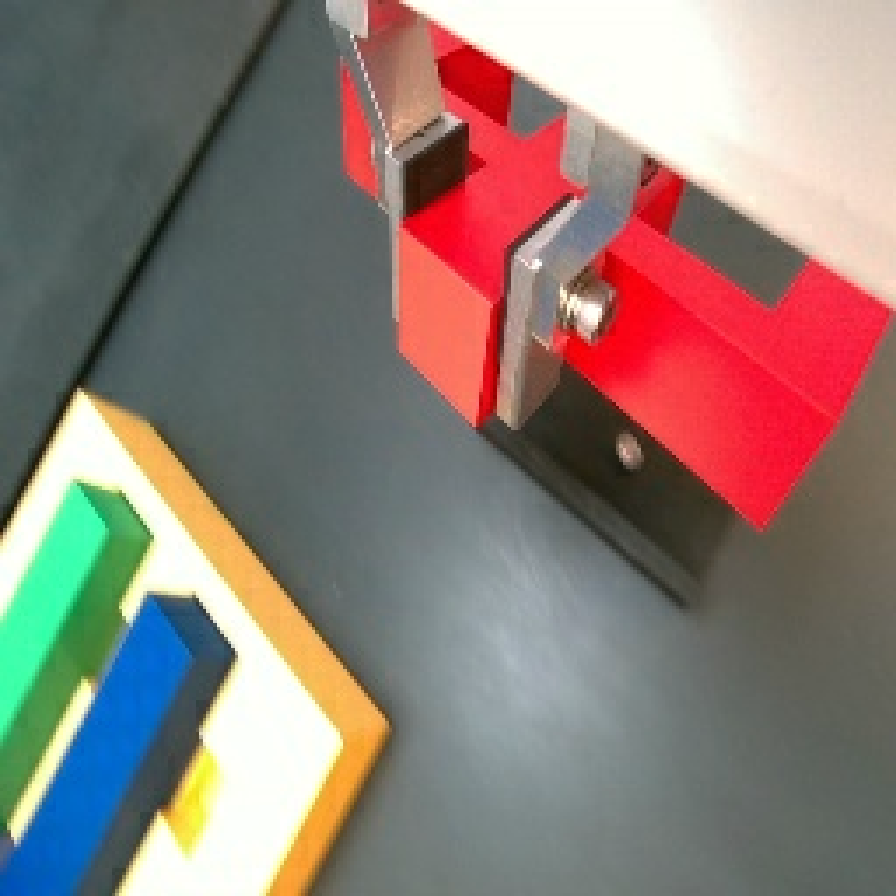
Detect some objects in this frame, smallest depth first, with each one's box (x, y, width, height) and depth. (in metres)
1. blue block: [0, 595, 234, 301]; 0.232 m
2. green block: [0, 483, 150, 343]; 0.261 m

